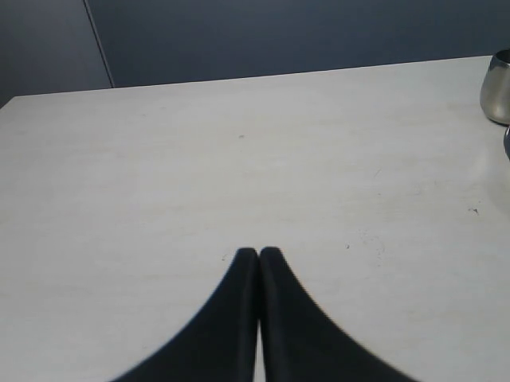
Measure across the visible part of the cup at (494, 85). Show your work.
Physical size ≈ 8.5 cm
Opposite edges: (494, 54), (494, 122)
Apparent size = 122 - 54 = 68 px
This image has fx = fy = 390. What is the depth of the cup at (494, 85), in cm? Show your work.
Depth = focal length × physical size / apparent size = 390 × 8.5 / 68 = 48.8 cm
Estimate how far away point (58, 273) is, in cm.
36.0
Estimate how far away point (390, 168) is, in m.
0.449
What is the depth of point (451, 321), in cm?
28.8
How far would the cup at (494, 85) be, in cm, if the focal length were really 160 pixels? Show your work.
Depth = focal length × physical size / apparent size = 160 × 8.5 / 68 = 20.0 cm
